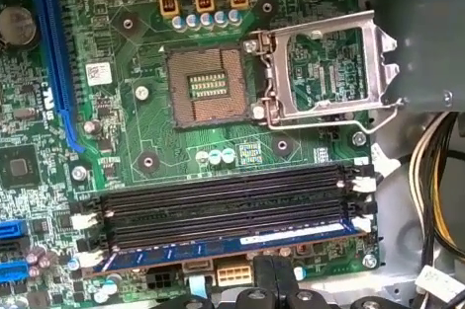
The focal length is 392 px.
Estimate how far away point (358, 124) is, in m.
0.20
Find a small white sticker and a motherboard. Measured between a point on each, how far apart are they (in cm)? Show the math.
Small white sticker: at (97, 72), depth ≈ 20.9 cm
Motherboard: at (140, 131), depth ≈ 21.4 cm
Gap across the image ≈ 3.8 cm
Depth gap = 21.4 - 20.9 = 0.5 cm
Distance = √(gap across the image² + depth gap²) = √(3.8² + 0.5²) = 3.8 cm
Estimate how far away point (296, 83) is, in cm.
21.4
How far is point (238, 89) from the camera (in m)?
0.21
